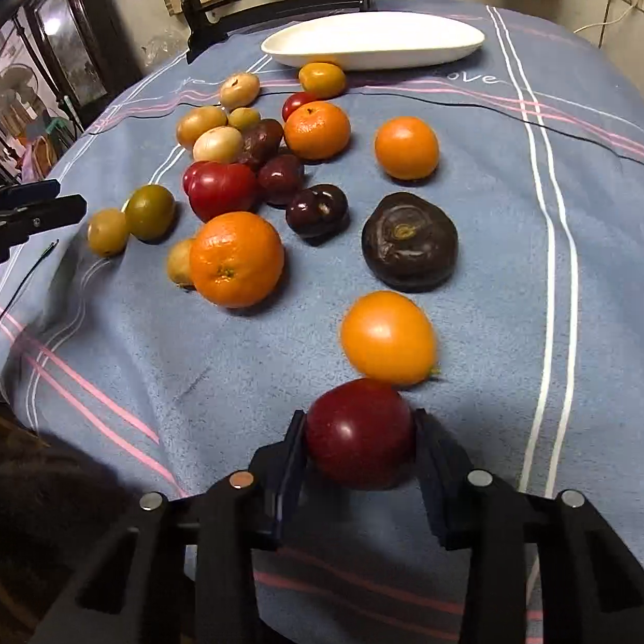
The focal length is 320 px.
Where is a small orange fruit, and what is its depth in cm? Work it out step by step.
Position in the image: (388, 337)
Edges: (350, 306), (430, 376)
Size in the image = √((430 - 350)² + (376 - 306)²) = 106 px
True size ≈ 4.0 cm
Distance = focal length × true size / size in the image = 320 × 4.0 / 106 = 12.1 cm
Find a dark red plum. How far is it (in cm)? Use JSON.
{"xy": [360, 432], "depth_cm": 9.8}
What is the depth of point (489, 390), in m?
0.13
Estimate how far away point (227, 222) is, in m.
0.13
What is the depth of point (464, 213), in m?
0.16
